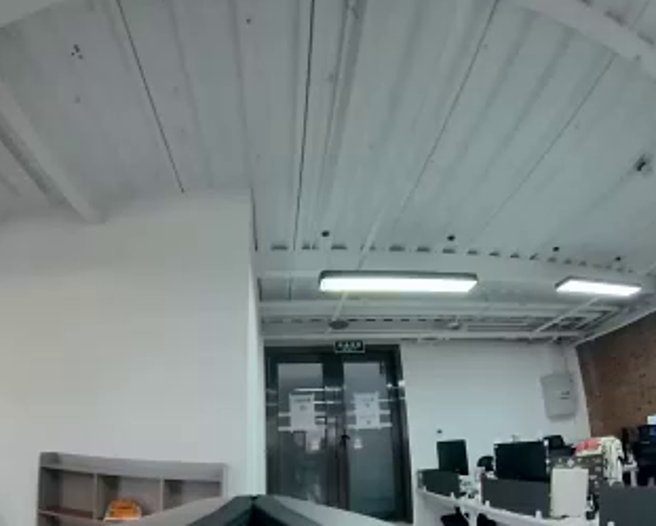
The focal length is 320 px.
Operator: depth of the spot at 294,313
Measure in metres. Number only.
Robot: 3.30
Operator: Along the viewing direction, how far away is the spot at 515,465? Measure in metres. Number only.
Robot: 2.04
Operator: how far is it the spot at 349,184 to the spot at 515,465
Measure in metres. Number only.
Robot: 2.38
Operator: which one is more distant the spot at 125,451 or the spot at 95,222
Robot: spot at 95,222
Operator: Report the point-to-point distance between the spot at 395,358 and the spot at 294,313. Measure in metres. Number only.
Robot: 1.72
